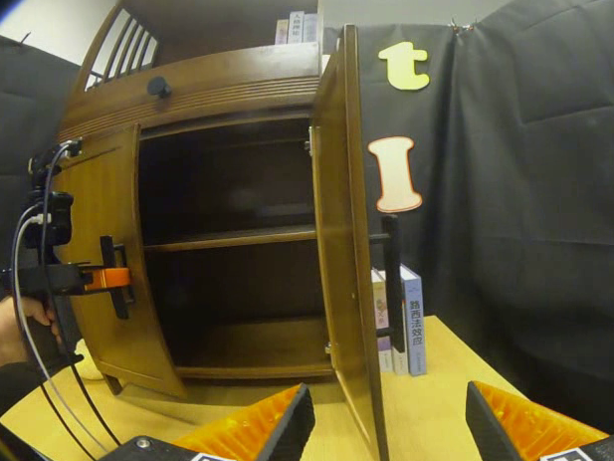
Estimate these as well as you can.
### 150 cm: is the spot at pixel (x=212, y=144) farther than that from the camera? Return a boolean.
False

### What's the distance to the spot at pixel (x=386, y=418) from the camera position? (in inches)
18.9 in

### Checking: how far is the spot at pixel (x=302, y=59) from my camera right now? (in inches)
19.4 in

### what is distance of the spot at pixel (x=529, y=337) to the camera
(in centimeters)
64.7 cm

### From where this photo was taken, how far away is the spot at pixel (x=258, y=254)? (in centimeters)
88.0 cm

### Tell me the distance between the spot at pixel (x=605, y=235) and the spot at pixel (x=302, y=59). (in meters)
0.714 m

